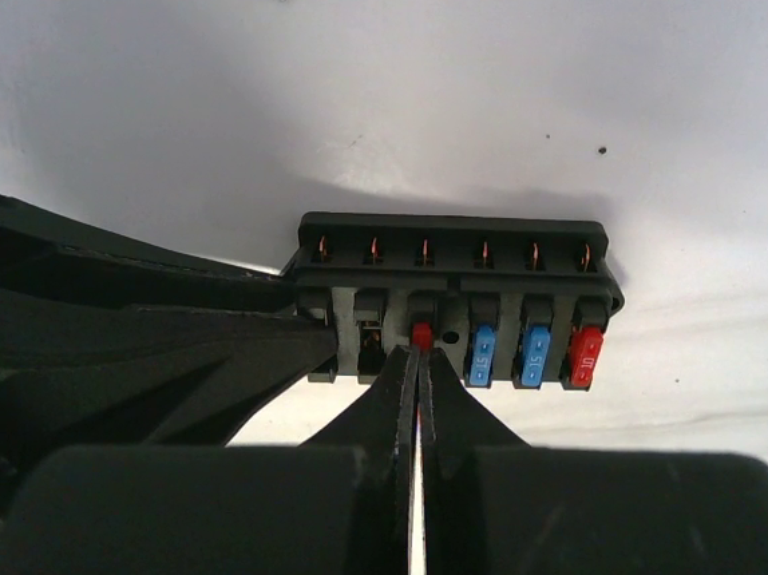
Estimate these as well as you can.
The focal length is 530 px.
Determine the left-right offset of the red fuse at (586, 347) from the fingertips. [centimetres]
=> 5.1 cm right
